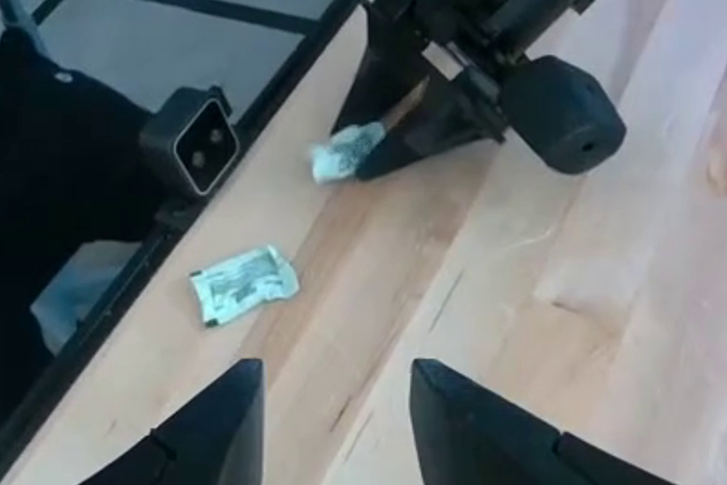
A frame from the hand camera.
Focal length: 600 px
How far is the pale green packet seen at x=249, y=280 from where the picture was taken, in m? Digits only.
0.316
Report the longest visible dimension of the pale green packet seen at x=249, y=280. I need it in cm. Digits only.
5.2
